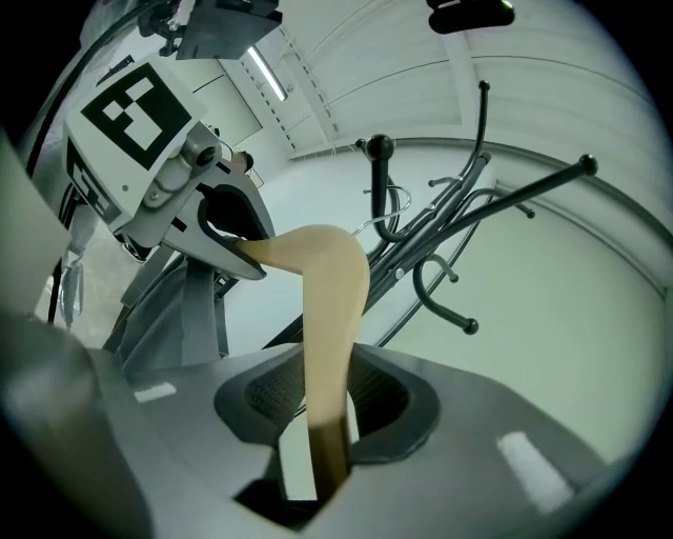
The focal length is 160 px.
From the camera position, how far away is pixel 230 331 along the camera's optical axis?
0.757 meters

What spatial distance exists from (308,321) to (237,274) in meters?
0.081

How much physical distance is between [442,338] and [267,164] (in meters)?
4.493

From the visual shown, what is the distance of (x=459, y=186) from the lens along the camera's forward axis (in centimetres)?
19.0

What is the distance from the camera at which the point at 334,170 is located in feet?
5.617

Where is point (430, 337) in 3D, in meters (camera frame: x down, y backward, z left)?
(0.265, -0.511, -0.353)

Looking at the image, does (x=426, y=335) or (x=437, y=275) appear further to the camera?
(x=437, y=275)

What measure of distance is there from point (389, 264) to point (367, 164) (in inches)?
63.78

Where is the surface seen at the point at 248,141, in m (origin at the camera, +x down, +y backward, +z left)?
(-2.949, -2.916, 2.053)

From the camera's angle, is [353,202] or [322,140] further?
[322,140]

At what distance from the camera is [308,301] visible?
4.41 inches

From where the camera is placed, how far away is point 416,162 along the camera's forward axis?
1.055 m

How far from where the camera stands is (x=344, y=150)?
6.855 ft

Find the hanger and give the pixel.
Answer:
[333, 306]

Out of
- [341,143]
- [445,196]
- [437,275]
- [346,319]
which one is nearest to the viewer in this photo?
[346,319]

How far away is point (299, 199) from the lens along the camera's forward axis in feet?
5.379

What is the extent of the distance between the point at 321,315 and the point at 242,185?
0.146 m

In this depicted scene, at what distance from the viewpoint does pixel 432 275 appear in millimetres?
646
